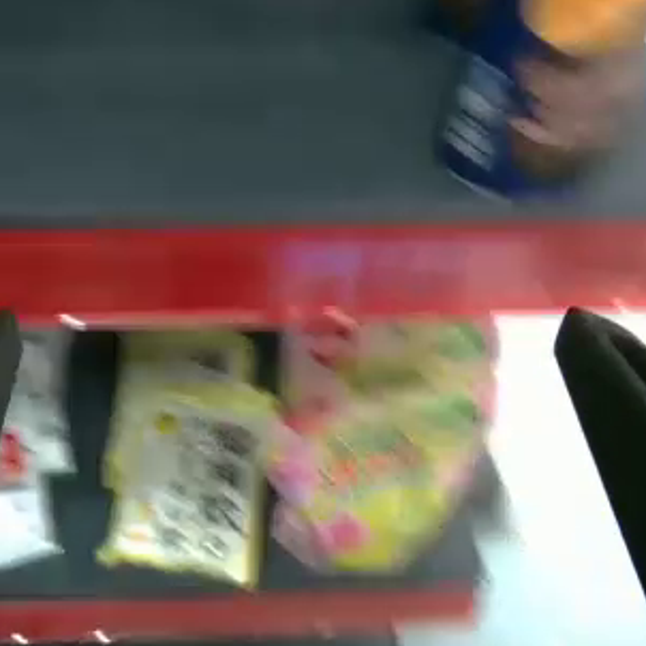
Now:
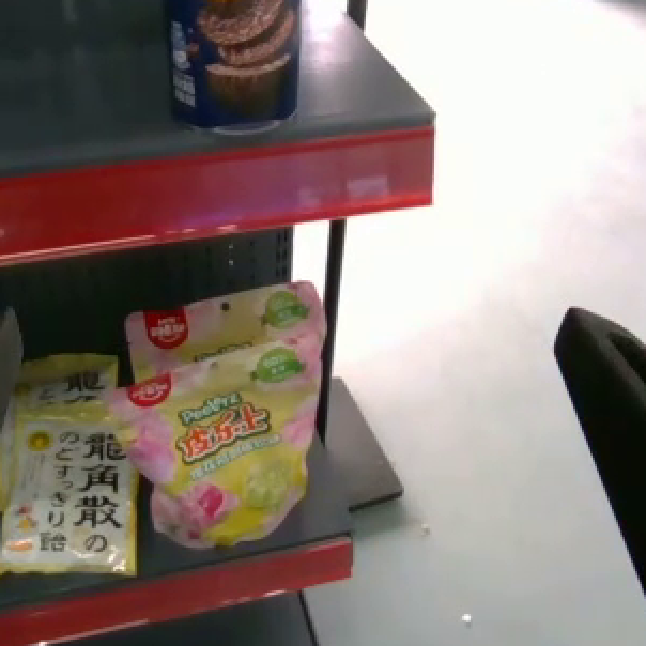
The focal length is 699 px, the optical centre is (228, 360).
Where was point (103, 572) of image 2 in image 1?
[220, 578]
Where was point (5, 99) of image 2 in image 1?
[235, 108]
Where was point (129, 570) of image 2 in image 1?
[247, 582]
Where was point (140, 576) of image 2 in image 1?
[255, 589]
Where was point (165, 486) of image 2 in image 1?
[301, 509]
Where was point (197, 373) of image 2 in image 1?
[357, 402]
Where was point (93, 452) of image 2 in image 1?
[219, 446]
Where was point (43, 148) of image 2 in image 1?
[289, 192]
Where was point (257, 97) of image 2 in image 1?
[565, 164]
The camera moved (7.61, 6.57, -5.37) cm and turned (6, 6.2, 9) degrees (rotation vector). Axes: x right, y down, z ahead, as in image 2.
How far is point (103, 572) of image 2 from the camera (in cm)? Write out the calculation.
Same point in image 1: (220, 578)
Lens distortion: small
Corrected for the turn = (220, 578) rotated by (-6, -6.2, -9) degrees = (184, 667)
Parallax in y = 667 - 572 = 95 px
Pixels from centre = 667 - 360 = 307 px
Depth = (focal length * move down - pixels from centre * move ahead) / parallax = (699 * 6.57 - 307 * (-5.37)) / 95 = (4592.43 - (-1648.59)) / 95 = 6241.02 / 95 = 65.7 cm
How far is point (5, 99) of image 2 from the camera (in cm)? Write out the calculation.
Same point in image 1: (235, 108)
Lens distortion: small
Corrected for the turn = (235, 108) rotated by (-6, -6.2, -9) degrees = (127, 194)
Parallax in x = 127 - 5 = 122 px
Pixels from centre = 127 - 228 = -101 px
Depth = (focal length * move right - pixels from centre * move ahead) / parallax = (699 * 7.61 - (-101) * (-5.37)) / 122 = (5319.39 - 542.37) / 122 = 4777.02 / 122 = 39.2 cm
